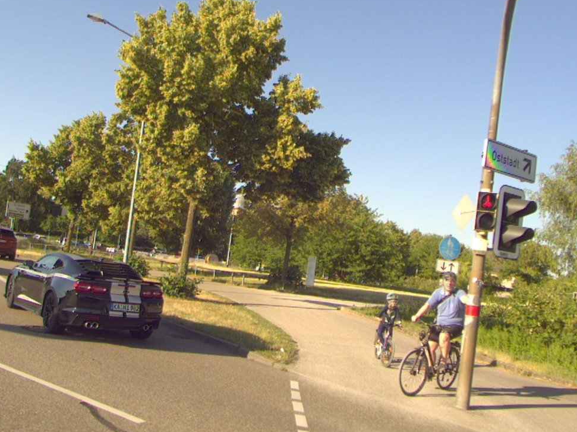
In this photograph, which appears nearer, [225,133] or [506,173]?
[506,173]

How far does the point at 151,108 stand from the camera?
16.7m

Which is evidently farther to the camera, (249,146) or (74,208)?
(74,208)

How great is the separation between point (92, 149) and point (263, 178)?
13.5 metres

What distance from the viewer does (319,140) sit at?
19.8m

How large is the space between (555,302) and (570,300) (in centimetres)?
167

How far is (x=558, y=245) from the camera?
38346 millimetres

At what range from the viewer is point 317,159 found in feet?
66.2

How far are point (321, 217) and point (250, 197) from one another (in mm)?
12353

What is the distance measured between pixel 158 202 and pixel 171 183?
3.82m

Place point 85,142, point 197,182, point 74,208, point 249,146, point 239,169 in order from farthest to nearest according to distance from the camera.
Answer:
point 74,208
point 85,142
point 239,169
point 249,146
point 197,182

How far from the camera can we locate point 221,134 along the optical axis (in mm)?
19802

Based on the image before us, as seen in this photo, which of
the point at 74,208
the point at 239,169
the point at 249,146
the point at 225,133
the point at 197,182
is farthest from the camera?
the point at 74,208

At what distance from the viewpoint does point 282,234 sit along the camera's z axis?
106ft

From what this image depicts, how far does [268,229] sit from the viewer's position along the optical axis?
3552cm

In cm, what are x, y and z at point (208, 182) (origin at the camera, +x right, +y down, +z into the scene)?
(-234, -93, 1682)

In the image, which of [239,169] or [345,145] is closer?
[345,145]

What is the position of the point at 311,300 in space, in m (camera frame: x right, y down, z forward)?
(0.99, 3.80, 27.34)

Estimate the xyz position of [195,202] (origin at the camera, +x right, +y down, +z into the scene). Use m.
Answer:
(-3.02, -0.43, 18.57)

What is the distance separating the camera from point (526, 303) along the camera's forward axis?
2099 centimetres

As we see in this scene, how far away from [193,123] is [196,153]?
1.15 meters

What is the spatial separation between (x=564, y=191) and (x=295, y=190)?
2529cm

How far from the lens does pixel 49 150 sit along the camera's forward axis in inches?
1426
